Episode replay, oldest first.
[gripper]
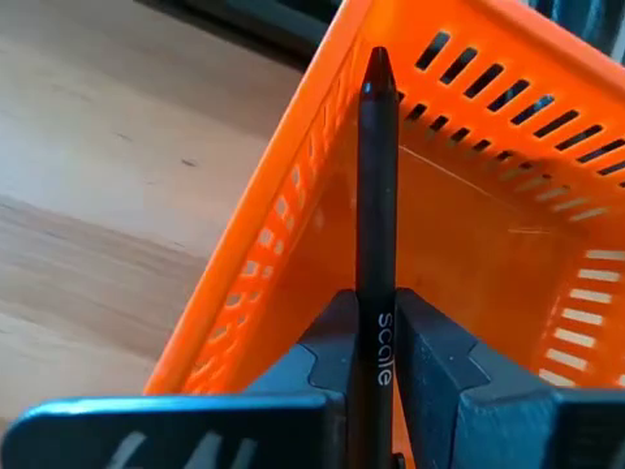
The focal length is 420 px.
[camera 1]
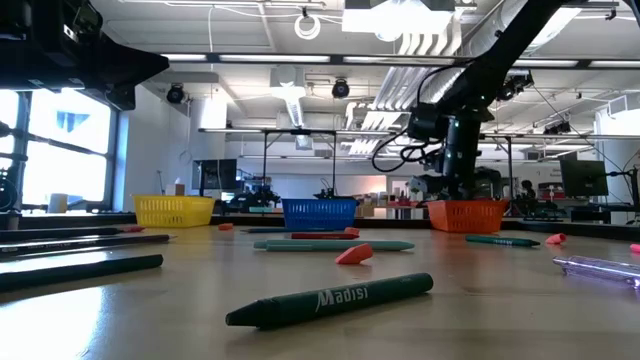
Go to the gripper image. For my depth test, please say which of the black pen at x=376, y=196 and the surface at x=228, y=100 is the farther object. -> the surface at x=228, y=100
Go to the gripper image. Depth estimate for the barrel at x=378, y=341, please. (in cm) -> 9.0 centimetres
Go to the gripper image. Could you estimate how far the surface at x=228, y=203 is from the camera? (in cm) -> 12.9 centimetres
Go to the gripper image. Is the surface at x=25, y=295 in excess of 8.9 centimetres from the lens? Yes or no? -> yes
